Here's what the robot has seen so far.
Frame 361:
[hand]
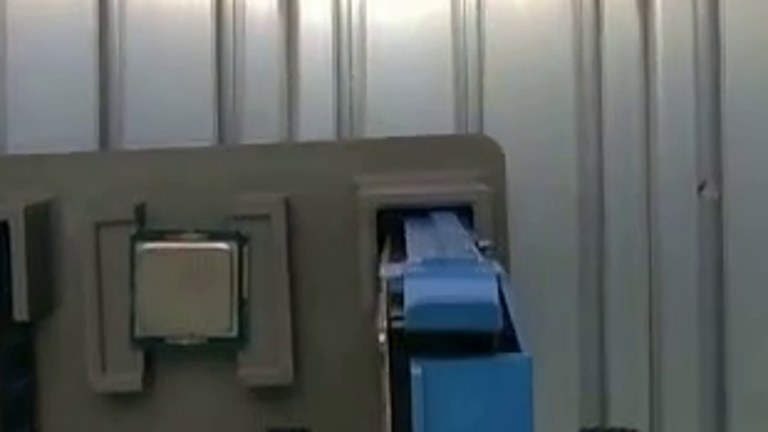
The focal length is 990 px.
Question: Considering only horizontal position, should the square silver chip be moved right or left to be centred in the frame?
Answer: Right

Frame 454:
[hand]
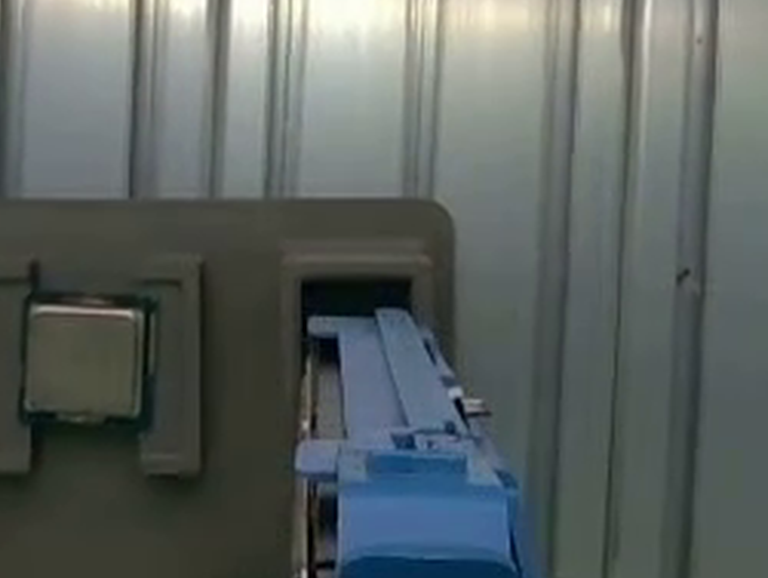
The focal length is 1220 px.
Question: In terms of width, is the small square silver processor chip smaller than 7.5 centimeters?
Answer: Yep

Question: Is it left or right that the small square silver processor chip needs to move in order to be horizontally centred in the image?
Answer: Right

